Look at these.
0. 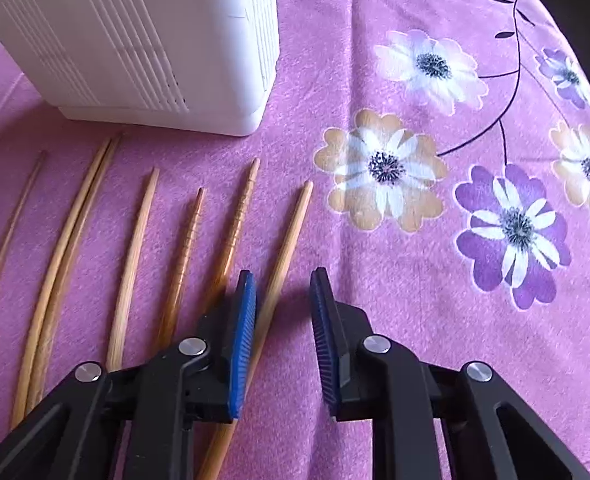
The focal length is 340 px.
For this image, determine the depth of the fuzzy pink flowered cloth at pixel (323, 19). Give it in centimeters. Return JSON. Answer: {"value_cm": 18.9}
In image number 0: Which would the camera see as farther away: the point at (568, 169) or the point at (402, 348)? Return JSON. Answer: {"value": "point at (568, 169)"}
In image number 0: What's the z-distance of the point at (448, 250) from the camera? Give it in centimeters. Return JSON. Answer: {"value_cm": 13.5}
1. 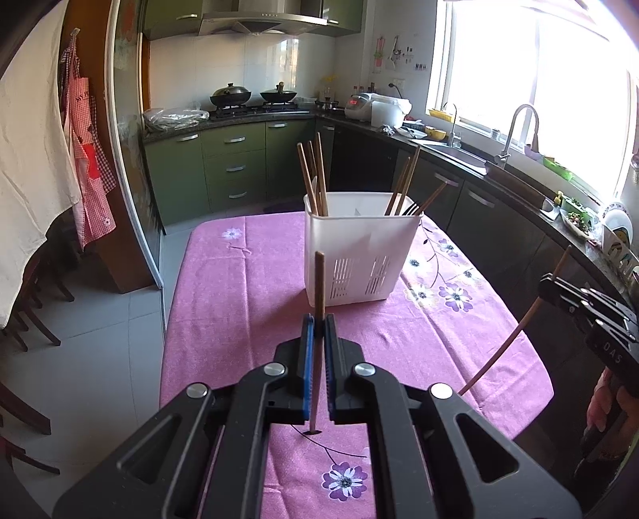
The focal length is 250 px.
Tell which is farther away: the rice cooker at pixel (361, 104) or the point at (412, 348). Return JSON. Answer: {"value": "rice cooker at pixel (361, 104)"}
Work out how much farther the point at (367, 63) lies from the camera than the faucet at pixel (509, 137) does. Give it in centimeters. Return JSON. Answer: {"value_cm": 73.4}
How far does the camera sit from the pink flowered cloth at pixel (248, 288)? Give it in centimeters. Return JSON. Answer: {"value_cm": 38.5}
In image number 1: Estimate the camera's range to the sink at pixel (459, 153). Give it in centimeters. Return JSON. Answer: {"value_cm": 115.9}
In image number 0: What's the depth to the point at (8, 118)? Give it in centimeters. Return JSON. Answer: {"value_cm": 17.3}
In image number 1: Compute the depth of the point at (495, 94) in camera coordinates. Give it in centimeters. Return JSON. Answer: {"value_cm": 96.6}
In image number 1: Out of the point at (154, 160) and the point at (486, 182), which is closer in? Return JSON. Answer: {"value": "point at (486, 182)"}
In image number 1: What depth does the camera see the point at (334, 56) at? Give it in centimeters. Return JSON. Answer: {"value_cm": 179.3}
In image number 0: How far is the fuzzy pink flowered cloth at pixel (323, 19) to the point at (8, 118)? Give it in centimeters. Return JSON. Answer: {"value_cm": 24.3}
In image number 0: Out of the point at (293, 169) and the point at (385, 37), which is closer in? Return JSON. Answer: {"value": "point at (293, 169)"}
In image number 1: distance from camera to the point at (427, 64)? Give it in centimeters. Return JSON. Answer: {"value_cm": 117.7}
